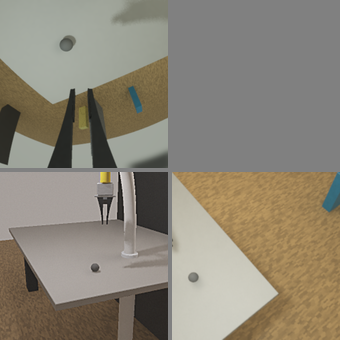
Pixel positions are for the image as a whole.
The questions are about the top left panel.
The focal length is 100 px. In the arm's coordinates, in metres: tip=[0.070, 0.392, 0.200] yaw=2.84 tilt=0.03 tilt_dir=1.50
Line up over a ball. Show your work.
Ball: pixel (66, 45)
Spot straight below the gripper: (80, 35)
Error right in the picture ≈ -0.037 m
Error up in the picture ≈ -0.015 m
Picture right, in the arm's axes = (cos(yaw), sin(yaw)) = (cos(2.84), sin(2.84)) = (-0.955, 0.297)
Picture up, in the arm's axes = (-sin(yaw), cos(yaw)) = (-0.297, -0.955)
Move = error right × picture right + error up × picture up = -0.037 × (-0.955, 0.297) + (-0.015) × (-0.297, -0.955) = (0.040, 0.003) m
Goal = tip + move = (0.070, 0.392) + (0.040, 0.003) = (0.110, 0.395) m
Distance to move = √(0.040² + 0.003²) = 0.040 m
Already lined up (within 0.02 m)? 0.040 ≥ 0.02, so no
